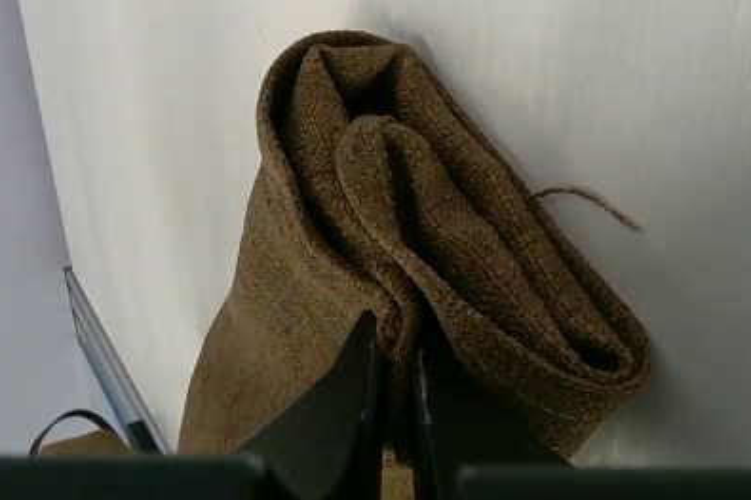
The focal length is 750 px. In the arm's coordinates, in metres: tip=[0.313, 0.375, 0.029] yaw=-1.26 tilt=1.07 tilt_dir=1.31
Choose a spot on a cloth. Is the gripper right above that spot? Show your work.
Cloth: at (388, 211)
Where the gripper would land: (452, 313)
Error right in the image ≈ 0.012 m, after correcting for the viewing angle (in raw pixels, the point is left of the landing spot)
Error up in the image ≈ 0.031 m
Image right, in the arm's axes = (cos(yaw), sin(yaw)) = (cos(-1.26), sin(-1.26)) = (0.306, -0.952)
Image up, in the arm's axes = (-sin(yaw), cos(yaw)) = (0.952, 0.306)
Move = error right · image right + error up · image up = 0.012 · (0.306, -0.952) + 0.031 · (0.952, 0.306) = (0.033, -0.002) m
Target = tip + move = (0.313, 0.375) + (0.033, -0.002) = (0.346, 0.373) m
Length of the move = √(0.033² + (-0.002)²) = 0.033 m
Lined up (within 0.02 m)? 0.033 ≥ 0.02, so no
